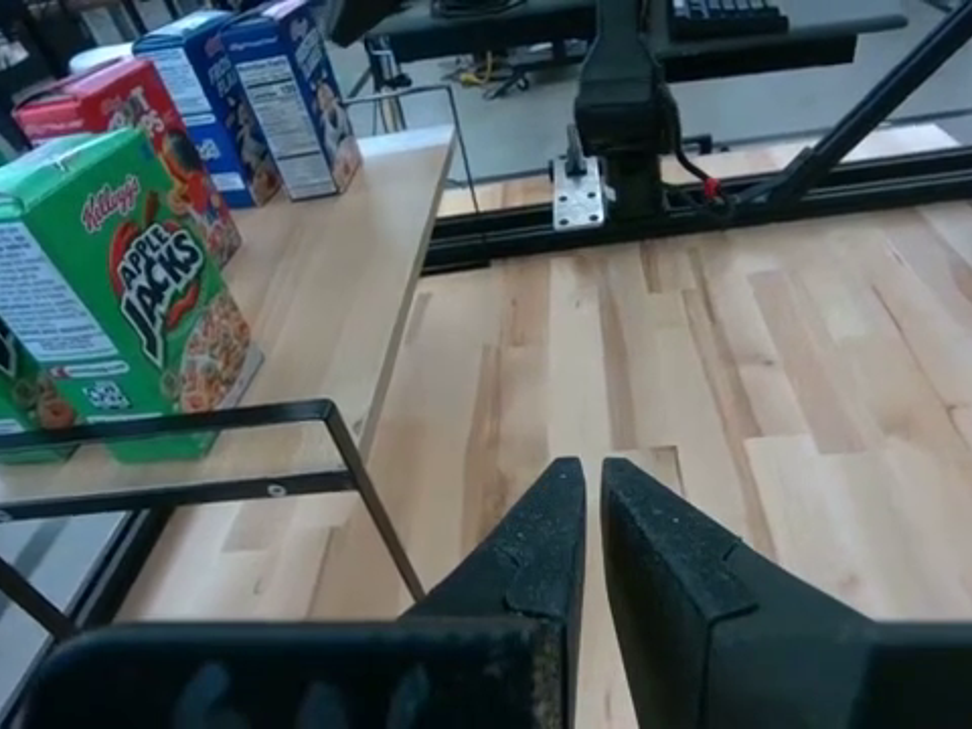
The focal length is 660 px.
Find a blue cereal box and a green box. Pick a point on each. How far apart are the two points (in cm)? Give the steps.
Blue cereal box: pixel (272, 37), depth ≈ 41.9 cm
Green box: pixel (61, 231), depth ≈ 22.1 cm
Difference across the image ≈ 16.7 cm
Depth difference = 41.9 − 22.1 = 19.8 cm
Total distance = √(difference across the image² + depth difference²) = √(16.7² + 19.8²) = 25.9 cm
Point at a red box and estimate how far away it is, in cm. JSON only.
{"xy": [110, 98], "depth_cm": 34.3}
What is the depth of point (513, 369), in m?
0.532
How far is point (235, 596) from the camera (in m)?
0.404
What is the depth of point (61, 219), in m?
0.222
